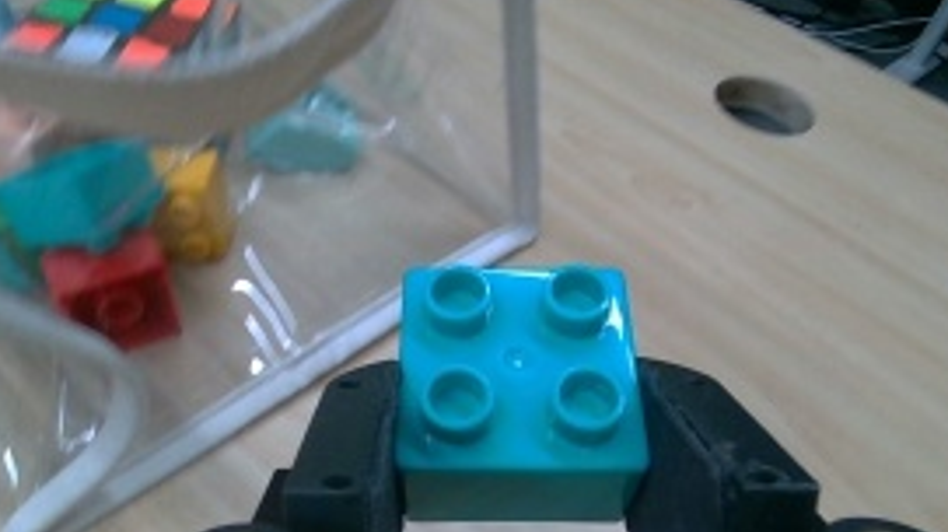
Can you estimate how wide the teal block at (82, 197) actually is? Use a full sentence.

To grasp the teal block at (82, 197), the gripper must open about 1.1 inches.

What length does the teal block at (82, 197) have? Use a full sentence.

The actual length of the teal block at (82, 197) is close to 1.6 inches.

